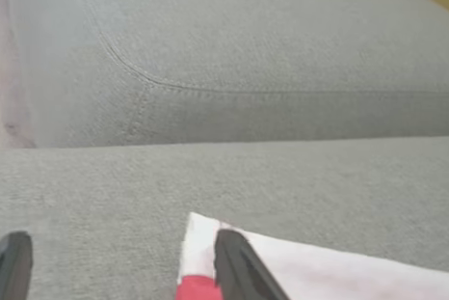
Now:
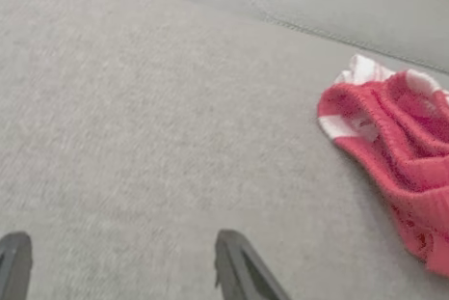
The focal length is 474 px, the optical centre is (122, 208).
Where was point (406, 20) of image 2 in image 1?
[319, 27]
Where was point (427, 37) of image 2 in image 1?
[351, 45]
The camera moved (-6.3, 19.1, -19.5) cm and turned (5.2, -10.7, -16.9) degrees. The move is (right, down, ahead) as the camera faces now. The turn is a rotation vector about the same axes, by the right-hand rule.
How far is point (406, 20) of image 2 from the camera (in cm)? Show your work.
In image 1: (319, 27)
Lens distortion: too large to triangulate
Estimated depth ~ 63.2 cm
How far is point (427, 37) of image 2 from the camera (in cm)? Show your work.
In image 1: (351, 45)
Lens distortion: too large to triangulate
Estimated depth ~ 61.7 cm
